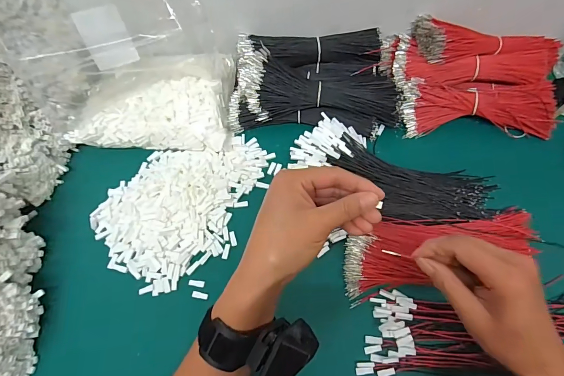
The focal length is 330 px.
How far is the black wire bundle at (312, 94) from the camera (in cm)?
48.8
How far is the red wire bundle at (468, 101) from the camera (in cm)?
50.1
